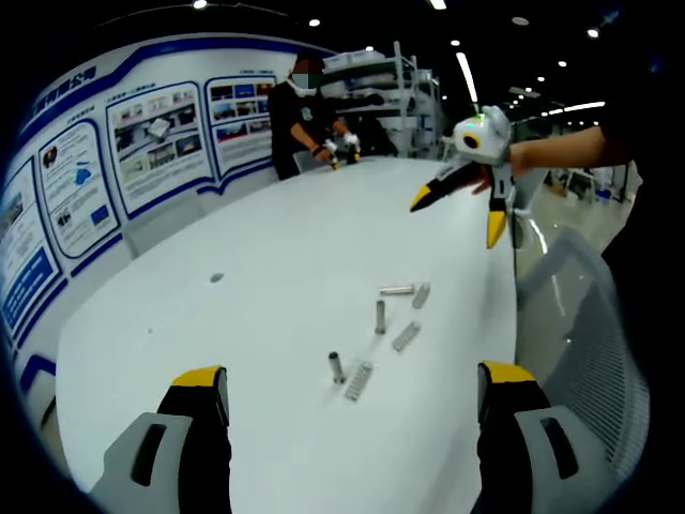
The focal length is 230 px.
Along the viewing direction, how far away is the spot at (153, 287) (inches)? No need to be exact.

18in.

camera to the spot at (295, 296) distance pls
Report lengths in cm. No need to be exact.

40cm.

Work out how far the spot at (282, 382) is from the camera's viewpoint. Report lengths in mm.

260mm.

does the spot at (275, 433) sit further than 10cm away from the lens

Yes.

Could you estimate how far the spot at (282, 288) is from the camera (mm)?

424mm.

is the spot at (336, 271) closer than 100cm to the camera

Yes.

